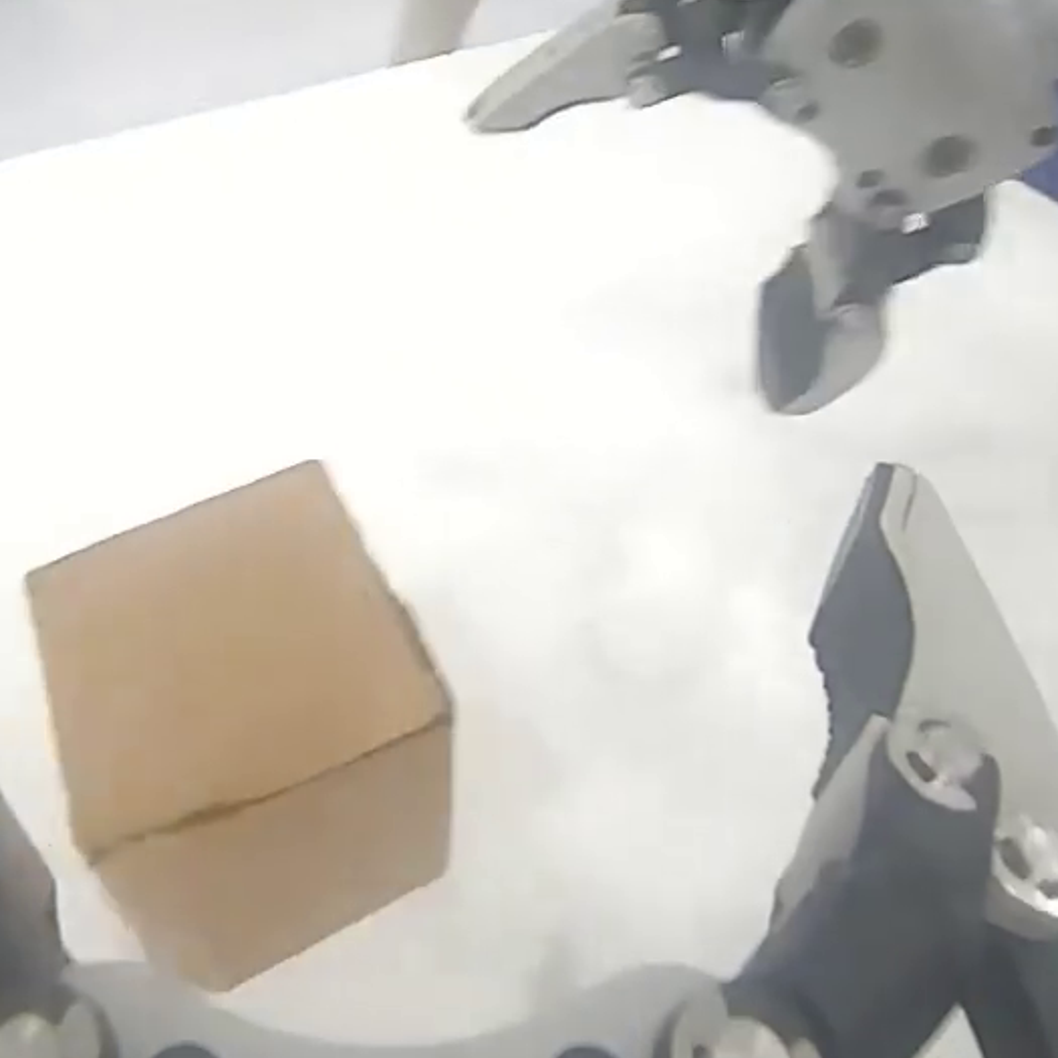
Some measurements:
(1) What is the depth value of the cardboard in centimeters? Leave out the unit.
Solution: 20.2
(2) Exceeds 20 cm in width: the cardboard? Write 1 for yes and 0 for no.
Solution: 0
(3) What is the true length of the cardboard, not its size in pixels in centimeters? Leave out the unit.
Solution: 11.4
